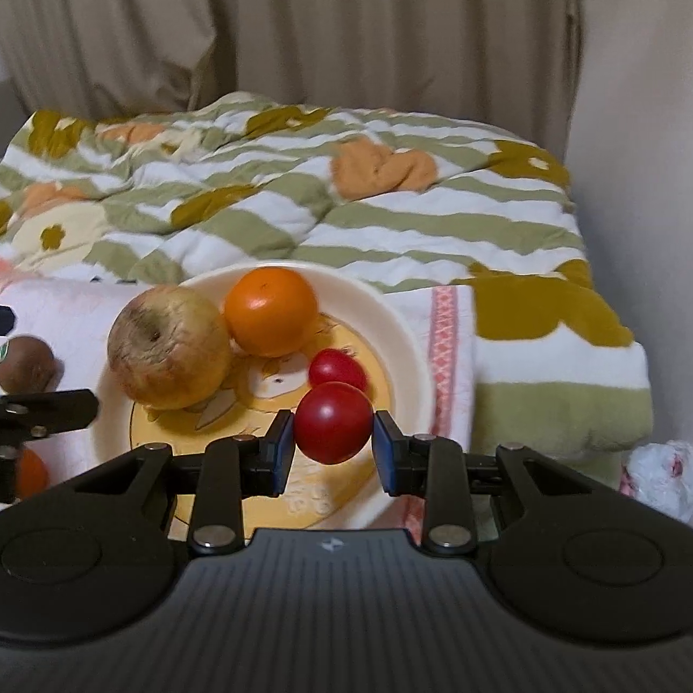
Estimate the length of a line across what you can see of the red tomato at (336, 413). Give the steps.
True span ≈ 2.9 cm
Edges: (318, 461), (348, 384)
Span in the image = √((348 - 318)² + (461 - 384)²) = 83 px
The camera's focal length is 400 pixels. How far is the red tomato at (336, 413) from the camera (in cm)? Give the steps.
Distance = focal length · true span / span in the image = 400 · 2.9 / 83 = 14.0 cm
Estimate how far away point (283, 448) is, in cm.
11.0
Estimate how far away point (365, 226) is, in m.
0.687
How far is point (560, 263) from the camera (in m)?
0.528
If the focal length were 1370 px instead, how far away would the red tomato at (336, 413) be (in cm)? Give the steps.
Distance = focal length · true span / span in the image = 1370 · 2.9 / 83 = 47.9 cm
